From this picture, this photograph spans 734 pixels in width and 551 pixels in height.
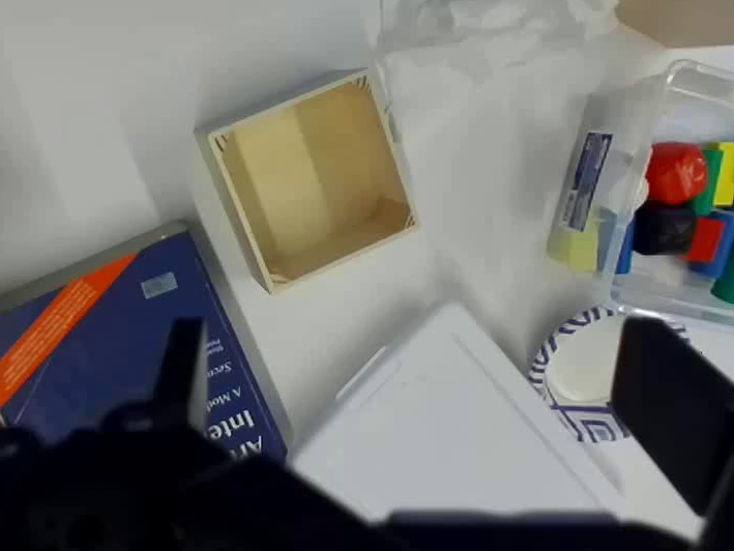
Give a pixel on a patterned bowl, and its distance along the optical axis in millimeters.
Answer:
(583, 368), 764 millimeters

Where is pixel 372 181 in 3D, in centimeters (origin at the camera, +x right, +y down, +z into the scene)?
(0.3, -7.9, 64.5)

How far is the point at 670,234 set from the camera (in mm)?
731

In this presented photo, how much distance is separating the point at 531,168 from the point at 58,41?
0.418m

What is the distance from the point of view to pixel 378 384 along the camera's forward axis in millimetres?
658

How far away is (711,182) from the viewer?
74.1cm

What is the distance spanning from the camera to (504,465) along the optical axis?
0.750 meters

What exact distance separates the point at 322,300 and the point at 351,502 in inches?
7.27

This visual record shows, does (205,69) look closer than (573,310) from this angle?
Yes

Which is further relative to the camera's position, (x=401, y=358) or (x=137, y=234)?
(x=401, y=358)

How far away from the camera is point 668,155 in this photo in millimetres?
732

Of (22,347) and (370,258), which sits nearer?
(22,347)

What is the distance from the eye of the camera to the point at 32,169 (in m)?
0.541

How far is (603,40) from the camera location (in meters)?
0.705

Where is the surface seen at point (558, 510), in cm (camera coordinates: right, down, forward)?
(18.5, 23.0, 78.4)

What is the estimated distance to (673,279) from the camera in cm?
78.6

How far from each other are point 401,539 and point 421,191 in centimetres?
59.5

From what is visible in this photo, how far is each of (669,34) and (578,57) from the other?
78 millimetres
